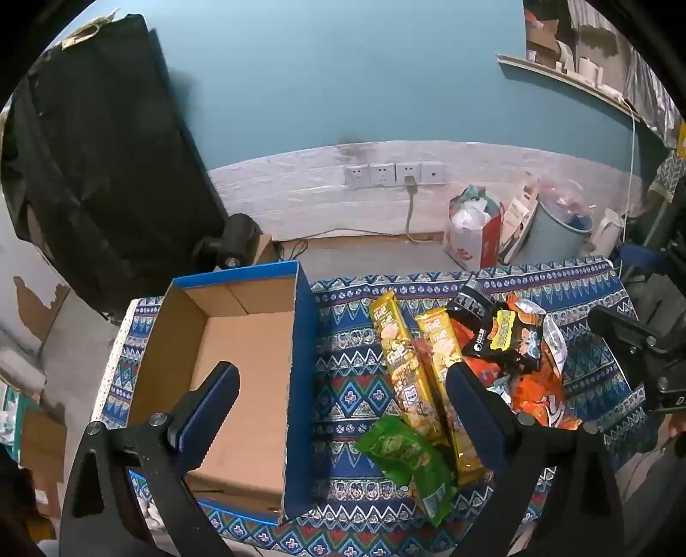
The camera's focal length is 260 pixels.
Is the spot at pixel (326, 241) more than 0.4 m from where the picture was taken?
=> yep
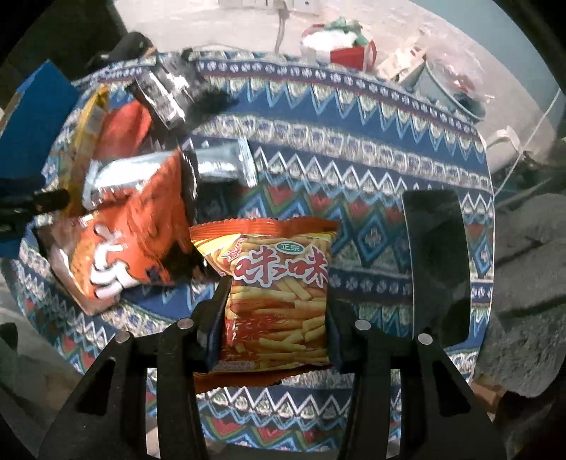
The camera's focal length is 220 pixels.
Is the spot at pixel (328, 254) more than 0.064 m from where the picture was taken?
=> yep
